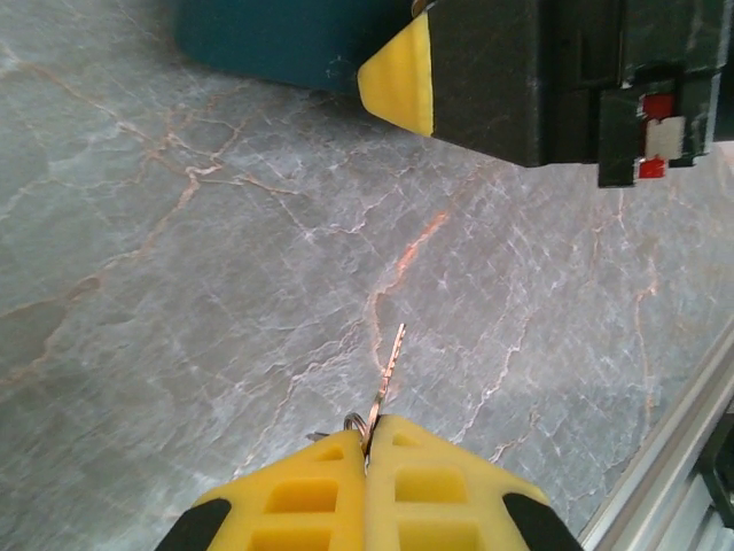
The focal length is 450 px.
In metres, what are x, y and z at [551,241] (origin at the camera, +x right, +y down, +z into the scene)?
(0.128, -0.023, 0.302)

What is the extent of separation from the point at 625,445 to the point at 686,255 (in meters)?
0.228

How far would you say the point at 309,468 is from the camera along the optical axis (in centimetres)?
7.3

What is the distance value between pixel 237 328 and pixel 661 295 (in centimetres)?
35.8

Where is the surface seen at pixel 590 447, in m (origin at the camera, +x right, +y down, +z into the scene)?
(0.138, 0.103, 0.271)

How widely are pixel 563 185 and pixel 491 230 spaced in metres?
0.101

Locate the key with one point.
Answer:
[391,358]

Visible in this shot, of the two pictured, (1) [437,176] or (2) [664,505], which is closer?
(1) [437,176]

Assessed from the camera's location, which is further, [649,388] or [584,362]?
[649,388]

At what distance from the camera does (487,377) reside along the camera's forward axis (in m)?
0.238

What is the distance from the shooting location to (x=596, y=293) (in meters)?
0.318

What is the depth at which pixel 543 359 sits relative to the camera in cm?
26.7

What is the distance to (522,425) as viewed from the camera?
24.3cm

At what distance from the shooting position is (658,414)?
12.70 inches

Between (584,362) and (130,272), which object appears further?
(584,362)

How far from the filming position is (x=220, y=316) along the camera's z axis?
0.170 m

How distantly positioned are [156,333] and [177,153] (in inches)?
2.79

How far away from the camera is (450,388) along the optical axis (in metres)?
0.222
